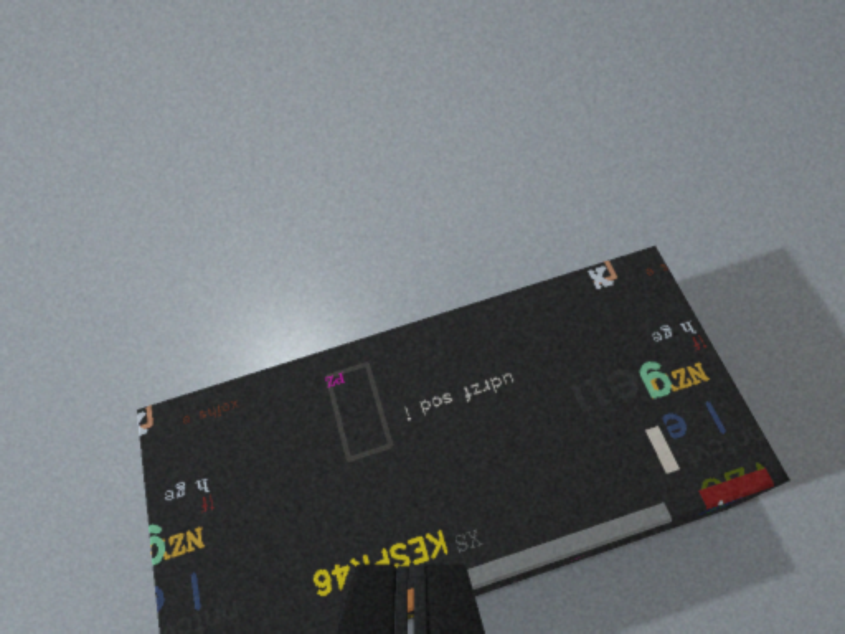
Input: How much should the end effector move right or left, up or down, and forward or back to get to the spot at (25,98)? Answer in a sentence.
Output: The fingertips need to go 18.5 centimetres left, 8.9 centimetres up and 24.3 centimetres forward.
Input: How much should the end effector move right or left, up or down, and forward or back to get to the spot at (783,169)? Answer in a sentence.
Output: The fingertips need to go 14.6 centimetres right, 5.8 centimetres up and 17.3 centimetres forward.
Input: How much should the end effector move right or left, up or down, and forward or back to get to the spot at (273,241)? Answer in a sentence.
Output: The fingertips need to go 5.6 centimetres left, 2.9 centimetres up and 17.5 centimetres forward.
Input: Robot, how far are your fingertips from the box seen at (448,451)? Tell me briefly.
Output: roughly 7.3 centimetres
